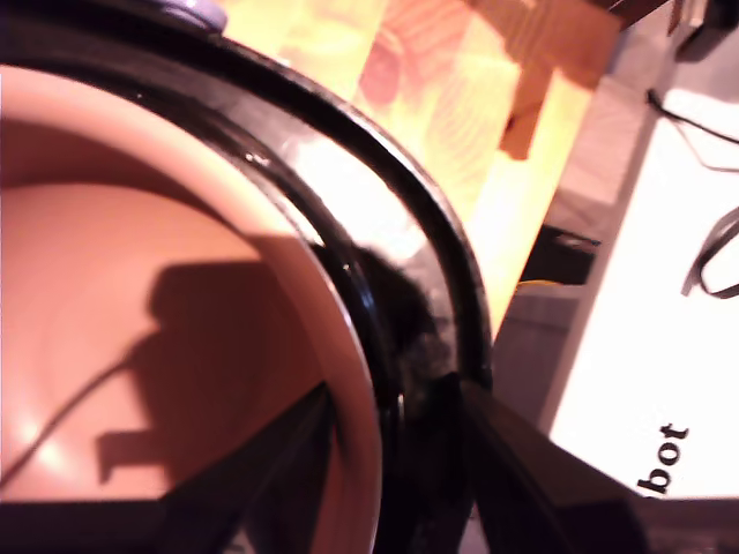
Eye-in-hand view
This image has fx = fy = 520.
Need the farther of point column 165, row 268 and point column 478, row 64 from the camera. point column 478, row 64
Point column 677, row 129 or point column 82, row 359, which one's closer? point column 82, row 359
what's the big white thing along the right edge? It's a flat white surface with black lettering on it, partly cut off by the frame.
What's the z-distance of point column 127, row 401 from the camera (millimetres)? 155 mm
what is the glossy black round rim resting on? a striped wooden surface
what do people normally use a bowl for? A bowl is normally used for holding or serving food.
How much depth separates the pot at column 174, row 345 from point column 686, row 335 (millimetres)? 190 mm
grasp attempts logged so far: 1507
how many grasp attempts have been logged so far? 1507 grasp attempts have been logged so far.
